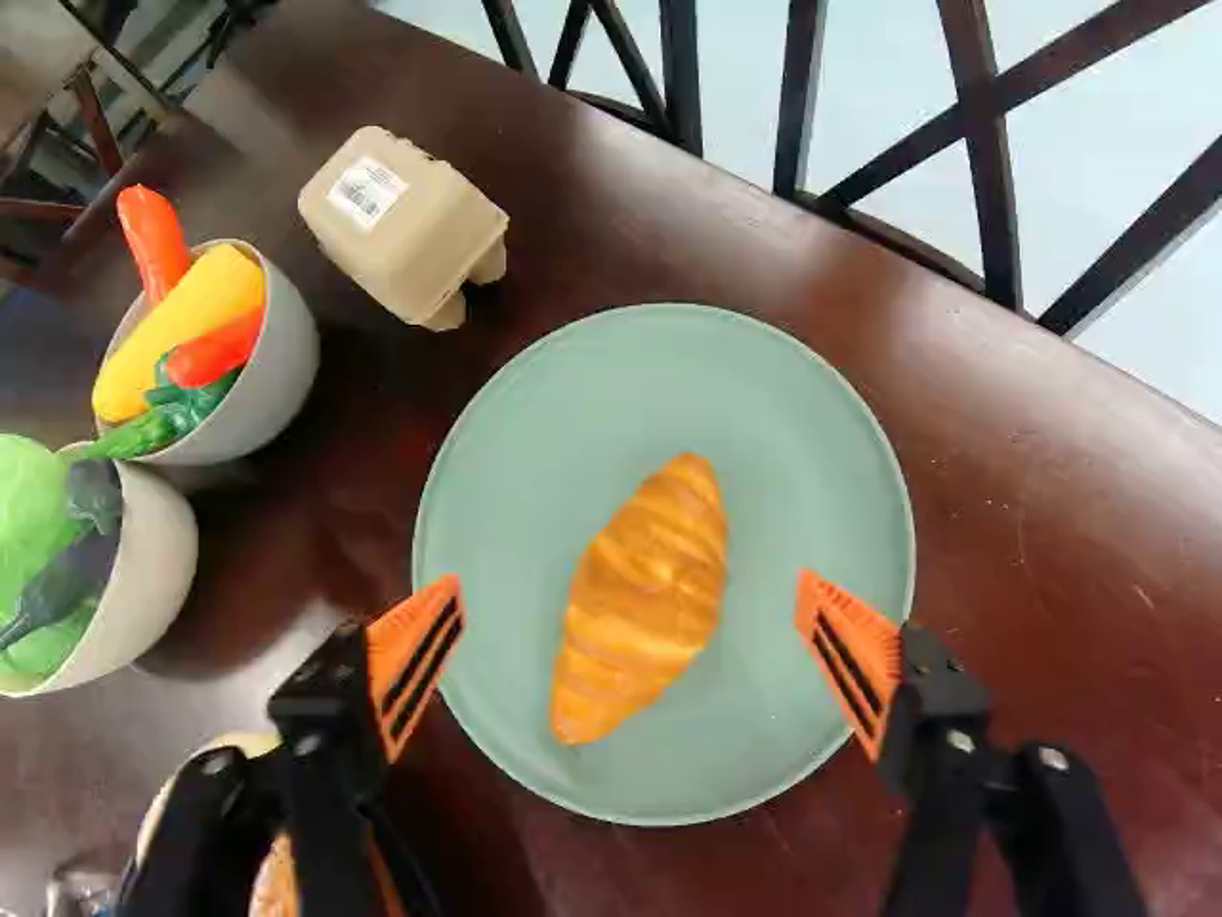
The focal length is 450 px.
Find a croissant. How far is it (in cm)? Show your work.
Pixel: (644, 598)
Edges: (619, 723), (672, 459)
Size in pixels = sqrt((672 - 619)^2 + (723 - 459)^2) = 269 px
Actual size ≈ 12.4 cm
Depth = focal length * actual size / size in pixels = 450 * 12.4 / 269 = 20.7 cm
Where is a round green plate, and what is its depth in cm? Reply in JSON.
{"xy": [812, 480], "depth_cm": 22.1}
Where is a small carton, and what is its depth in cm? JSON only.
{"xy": [405, 228], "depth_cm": 26.7}
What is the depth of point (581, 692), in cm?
20.0
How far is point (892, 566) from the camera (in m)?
0.196
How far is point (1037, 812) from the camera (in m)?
0.089
